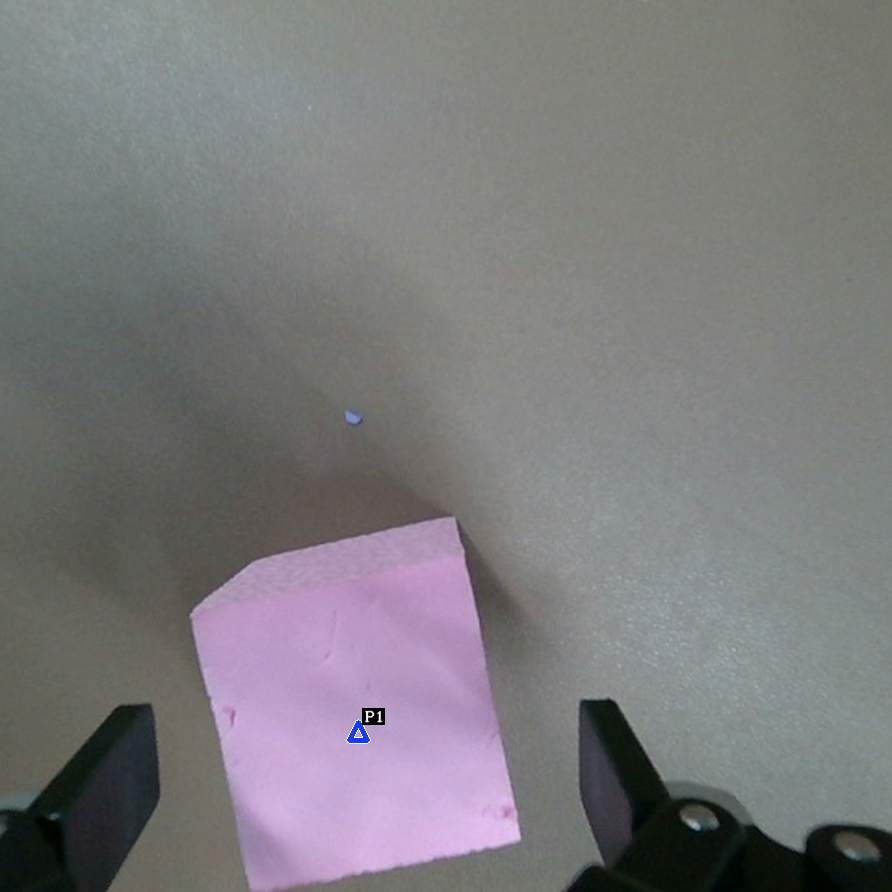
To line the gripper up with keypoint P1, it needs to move two millimetres left.
